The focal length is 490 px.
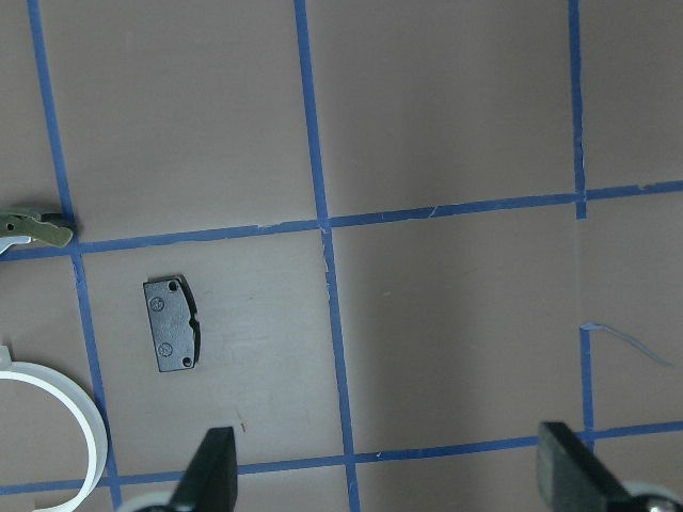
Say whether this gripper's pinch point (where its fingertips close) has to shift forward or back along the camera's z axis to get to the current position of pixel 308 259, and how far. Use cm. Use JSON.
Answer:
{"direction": "forward", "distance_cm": 31.3}

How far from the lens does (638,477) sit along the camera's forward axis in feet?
1.645

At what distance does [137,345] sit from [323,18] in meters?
0.355

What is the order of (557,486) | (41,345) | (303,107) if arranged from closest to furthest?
(557,486)
(303,107)
(41,345)

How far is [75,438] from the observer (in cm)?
49.5

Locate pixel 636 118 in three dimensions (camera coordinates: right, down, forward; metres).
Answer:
(0.270, -0.129, 0.456)

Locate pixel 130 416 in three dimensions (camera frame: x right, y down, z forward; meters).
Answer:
(-0.213, 0.159, 0.494)

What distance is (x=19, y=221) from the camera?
0.450 metres

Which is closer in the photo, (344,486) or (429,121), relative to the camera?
(429,121)

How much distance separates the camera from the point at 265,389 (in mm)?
490

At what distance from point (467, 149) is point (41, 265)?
1.380 feet

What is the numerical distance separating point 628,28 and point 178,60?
16.07 inches

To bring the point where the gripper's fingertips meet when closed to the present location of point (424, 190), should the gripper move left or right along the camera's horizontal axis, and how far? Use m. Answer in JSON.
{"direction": "right", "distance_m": 0.063}

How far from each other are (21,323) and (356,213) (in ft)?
1.129

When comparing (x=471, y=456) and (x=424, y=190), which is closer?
(x=424, y=190)

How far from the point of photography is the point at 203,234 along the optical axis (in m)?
0.471

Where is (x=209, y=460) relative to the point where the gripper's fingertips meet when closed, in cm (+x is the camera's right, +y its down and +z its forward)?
(-4.6, -0.7, -3.6)

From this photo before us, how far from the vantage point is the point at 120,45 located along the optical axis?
44.8cm

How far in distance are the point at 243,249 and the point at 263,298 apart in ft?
0.167

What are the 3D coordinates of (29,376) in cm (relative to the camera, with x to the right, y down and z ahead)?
(-29.7, 11.1, 46.5)

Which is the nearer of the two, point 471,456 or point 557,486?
point 557,486

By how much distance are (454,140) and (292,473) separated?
364mm

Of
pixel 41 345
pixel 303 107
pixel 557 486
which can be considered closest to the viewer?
pixel 557 486

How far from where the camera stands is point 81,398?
480 mm

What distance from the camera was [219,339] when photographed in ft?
1.587

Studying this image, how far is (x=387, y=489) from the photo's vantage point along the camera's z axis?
50.3 centimetres

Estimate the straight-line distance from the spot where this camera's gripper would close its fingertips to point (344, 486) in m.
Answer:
0.385
